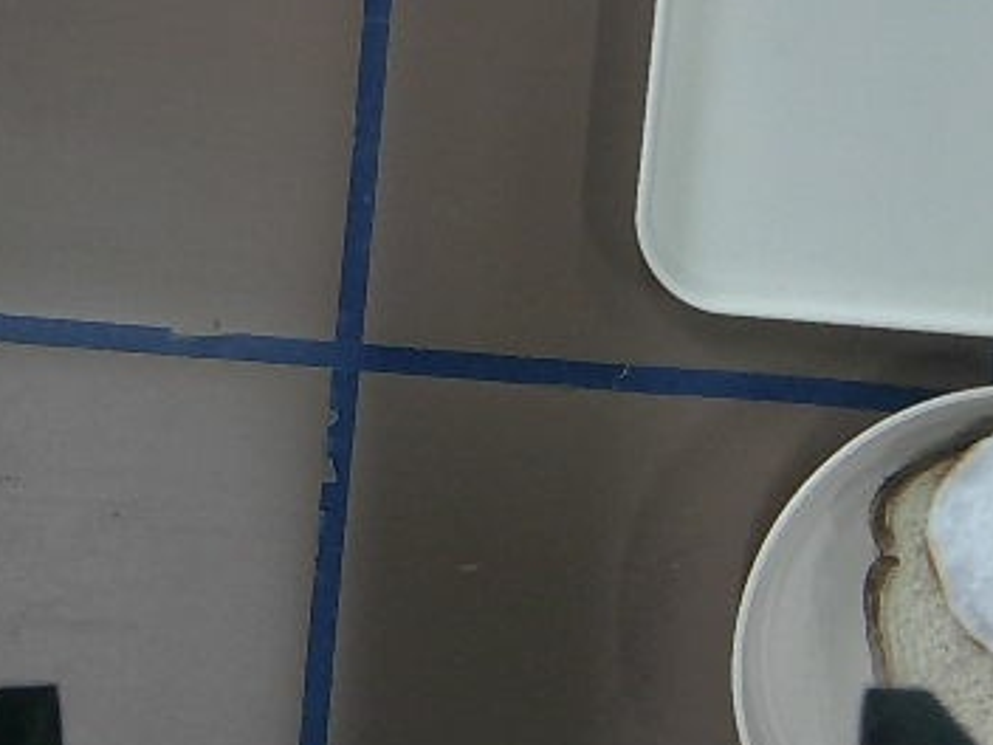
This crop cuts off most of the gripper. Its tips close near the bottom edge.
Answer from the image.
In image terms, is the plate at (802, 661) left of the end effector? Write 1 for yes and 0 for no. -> 0
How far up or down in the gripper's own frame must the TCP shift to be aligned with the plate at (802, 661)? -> 0.126 m down
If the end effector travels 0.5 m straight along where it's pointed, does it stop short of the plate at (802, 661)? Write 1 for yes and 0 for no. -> 0
